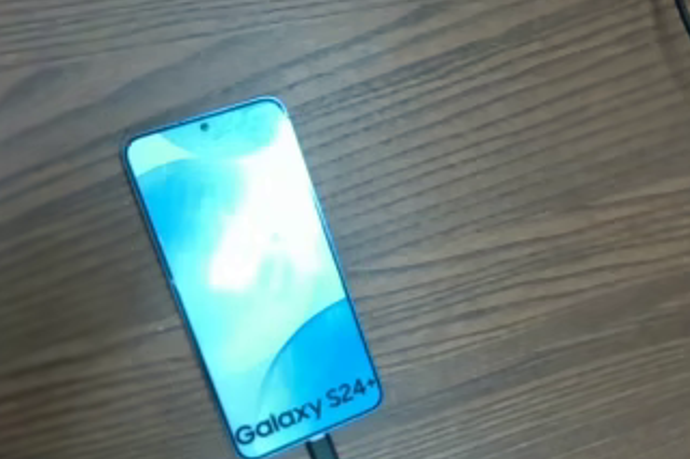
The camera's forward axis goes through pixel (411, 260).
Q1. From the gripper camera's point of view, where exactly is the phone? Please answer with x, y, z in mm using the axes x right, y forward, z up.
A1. [-86, 316, 41]

